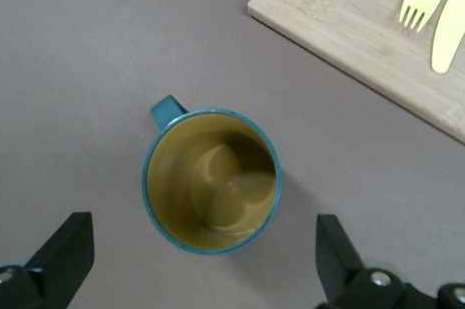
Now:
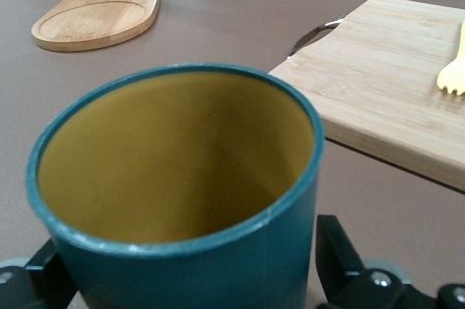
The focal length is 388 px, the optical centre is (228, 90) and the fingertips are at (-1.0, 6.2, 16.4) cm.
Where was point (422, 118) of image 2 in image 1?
[380, 42]
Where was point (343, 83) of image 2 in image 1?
out of view
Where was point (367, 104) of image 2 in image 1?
[342, 25]
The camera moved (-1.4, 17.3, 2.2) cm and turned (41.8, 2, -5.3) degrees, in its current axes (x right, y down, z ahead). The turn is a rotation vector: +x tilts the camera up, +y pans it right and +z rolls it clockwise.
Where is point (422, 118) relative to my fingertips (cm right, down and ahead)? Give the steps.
In image 1: (380, 42)
Lens distortion: small
Corrected for the turn = (380, 42) rotated by (-41.8, -2, 5.3) degrees = (385, 376)
Shift in y = 376 - 118 = 258 px
Pixels from centre = 376 - 90 = 286 px
Depth = (focal length × move down - pixels from centre × move ahead) / shift = (388 × 17.3 - 286 × 2.2) / 258 = (6712.4 - 629.2) / 258 = 6083.2 / 258 = 23.6 cm
Right of the camera = (x - centre x) × depth / focal length = (422 - 228) × 23.6 / 388 = 11.8 cm
Down from the camera = (y - centre y) × depth / focal length = (118 - 90) × 23.6 / 388 = 1.7 cm
Offset = (right, down, depth) - fingertips = (11.8, 1.7, 23.6) - (-1.0, 6.2, 16.4) = (12.8, -4.5, 7.2) cm
Would the fingertips close on that exact spot? no
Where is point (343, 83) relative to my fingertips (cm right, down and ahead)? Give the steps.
In image 1: out of view, so can't triangulate
Estimated depth ≈ 27.7 cm
Right of the camera = (x - centre x) × depth / focal length = (343 - 228) × 27.7 / 388 = 8.2 cm
Down from the camera = (y - centre y) × depth / focal length = (83 - 90) × 27.7 / 388 = -0.5 cm
Offset = (right, down, depth) - fingertips = (8.2, -0.5, 27.7) - (-1.0, 6.2, 16.4) = (9.2, -6.7, 11.3) cm
Would the fingertips close on that exact spot? no
